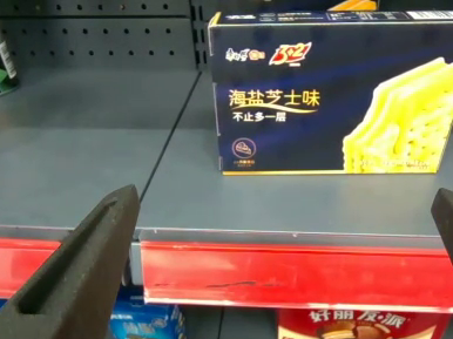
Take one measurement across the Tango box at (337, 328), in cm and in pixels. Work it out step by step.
Actual span ~ 25.5 cm
Edges: (279, 325), (442, 334)
Apparent span = sqrt((442 - 279)**2 + (334 - 325)**2) = 163 px
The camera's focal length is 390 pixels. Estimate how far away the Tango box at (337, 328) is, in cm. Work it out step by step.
Depth = focal length * actual span / apparent span = 390 * 25.5 / 163 = 61.0 cm
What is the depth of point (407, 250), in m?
0.241
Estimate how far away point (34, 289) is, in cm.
7.9
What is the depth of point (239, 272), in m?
0.249
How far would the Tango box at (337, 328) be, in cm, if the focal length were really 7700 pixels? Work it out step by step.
Depth = focal length * actual span / apparent span = 7700 * 25.5 / 163 = 1204.6 cm
